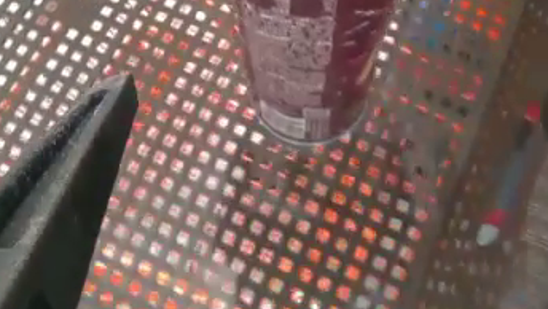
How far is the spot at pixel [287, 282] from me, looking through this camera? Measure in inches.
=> I'd estimate 10.6 inches.
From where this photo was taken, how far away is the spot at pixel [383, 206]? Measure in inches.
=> It's about 10.8 inches away.
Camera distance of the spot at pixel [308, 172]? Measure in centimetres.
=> 27.9 centimetres.
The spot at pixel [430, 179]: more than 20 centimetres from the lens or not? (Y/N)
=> Y
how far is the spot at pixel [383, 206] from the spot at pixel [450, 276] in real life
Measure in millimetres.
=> Around 51 millimetres, point to point.
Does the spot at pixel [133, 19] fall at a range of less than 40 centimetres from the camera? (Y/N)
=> Y
